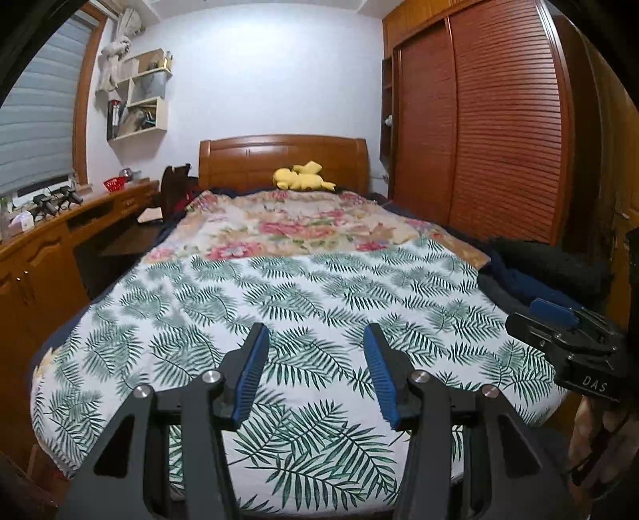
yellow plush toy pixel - (301, 177)
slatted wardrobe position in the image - (499, 132)
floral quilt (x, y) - (303, 223)
